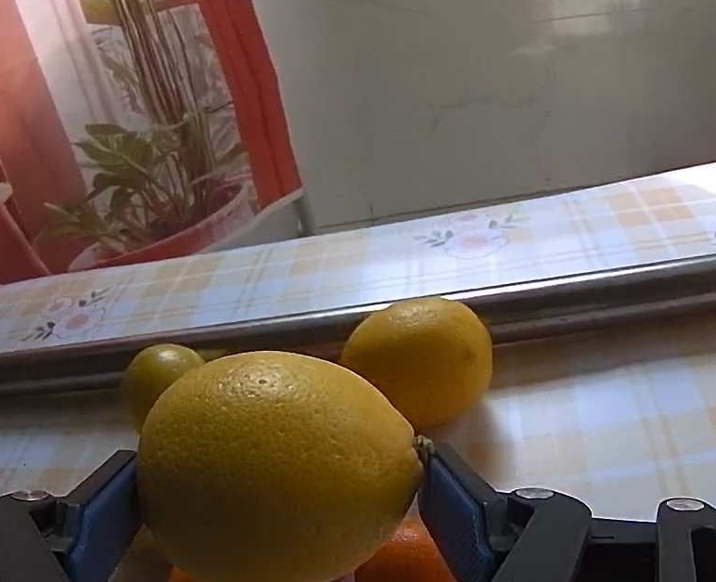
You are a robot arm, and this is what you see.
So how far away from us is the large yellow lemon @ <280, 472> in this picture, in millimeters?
about 115 mm
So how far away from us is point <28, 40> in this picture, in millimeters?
about 883 mm
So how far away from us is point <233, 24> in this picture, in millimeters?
about 1091 mm
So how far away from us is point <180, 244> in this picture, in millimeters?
about 1141 mm
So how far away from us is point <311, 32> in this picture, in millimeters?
about 1317 mm
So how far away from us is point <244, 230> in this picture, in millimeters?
about 1218 mm
